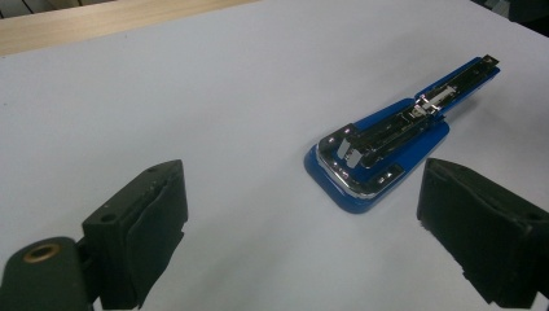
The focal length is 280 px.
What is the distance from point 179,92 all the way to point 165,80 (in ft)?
0.062

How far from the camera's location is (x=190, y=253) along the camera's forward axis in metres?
0.155

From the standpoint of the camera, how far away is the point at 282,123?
0.226 metres

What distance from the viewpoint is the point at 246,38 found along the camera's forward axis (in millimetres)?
292

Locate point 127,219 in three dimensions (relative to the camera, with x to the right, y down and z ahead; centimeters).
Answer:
(-3.4, 1.5, 6.5)

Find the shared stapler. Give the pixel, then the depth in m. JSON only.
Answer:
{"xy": [382, 152], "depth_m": 0.189}

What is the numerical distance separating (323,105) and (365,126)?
0.149 ft

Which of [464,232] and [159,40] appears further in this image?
[159,40]

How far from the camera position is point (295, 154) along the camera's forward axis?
0.683 feet

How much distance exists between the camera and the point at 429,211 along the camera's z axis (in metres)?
0.083

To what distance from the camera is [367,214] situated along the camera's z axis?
0.613 ft

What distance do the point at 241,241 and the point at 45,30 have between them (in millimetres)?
299

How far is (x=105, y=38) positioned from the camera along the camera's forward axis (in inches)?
10.06

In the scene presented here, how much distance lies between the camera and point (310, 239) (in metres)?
0.170

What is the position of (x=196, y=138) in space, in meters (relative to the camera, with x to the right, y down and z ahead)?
(-0.057, -0.013, 0.204)

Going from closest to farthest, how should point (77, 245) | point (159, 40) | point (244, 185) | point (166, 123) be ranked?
point (77, 245), point (244, 185), point (166, 123), point (159, 40)

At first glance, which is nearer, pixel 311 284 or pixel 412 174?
pixel 311 284

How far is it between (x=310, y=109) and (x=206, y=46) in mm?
122
